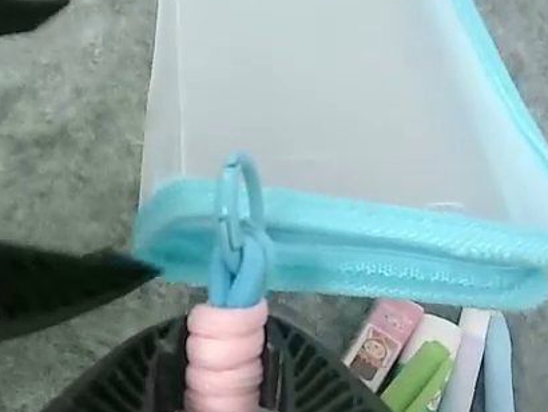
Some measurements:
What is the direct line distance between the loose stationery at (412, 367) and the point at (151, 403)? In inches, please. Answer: Approximately 5 in.
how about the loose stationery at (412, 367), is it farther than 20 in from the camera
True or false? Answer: False.
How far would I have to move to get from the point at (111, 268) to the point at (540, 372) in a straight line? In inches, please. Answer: Approximately 8 in.
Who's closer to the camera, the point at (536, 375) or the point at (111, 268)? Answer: The point at (111, 268).
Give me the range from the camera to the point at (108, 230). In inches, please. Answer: Approximately 9 in.
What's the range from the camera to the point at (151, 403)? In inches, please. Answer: Approximately 4 in.
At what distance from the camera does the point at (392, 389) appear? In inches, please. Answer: Approximately 8 in.
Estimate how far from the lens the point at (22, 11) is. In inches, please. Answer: Approximately 5 in.
